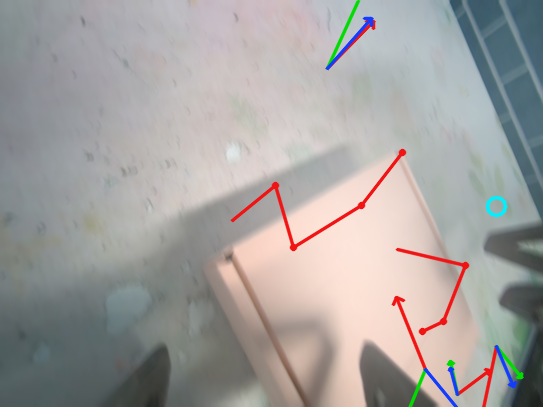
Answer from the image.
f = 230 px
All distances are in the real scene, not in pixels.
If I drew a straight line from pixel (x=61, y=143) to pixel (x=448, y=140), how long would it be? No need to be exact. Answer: 0.40 meters
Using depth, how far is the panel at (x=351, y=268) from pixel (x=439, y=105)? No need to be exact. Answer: 0.33 meters
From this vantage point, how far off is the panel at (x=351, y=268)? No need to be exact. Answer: 0.12 meters
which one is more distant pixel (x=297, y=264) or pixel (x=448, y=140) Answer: pixel (x=448, y=140)
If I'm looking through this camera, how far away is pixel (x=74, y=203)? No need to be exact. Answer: 0.10 meters
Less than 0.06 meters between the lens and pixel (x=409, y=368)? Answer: no
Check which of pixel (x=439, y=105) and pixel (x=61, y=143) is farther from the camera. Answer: pixel (x=439, y=105)
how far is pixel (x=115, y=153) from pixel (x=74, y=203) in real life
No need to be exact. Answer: 0.03 meters
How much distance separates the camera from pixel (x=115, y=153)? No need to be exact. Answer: 0.12 meters
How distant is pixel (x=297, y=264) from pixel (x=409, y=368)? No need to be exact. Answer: 0.09 meters
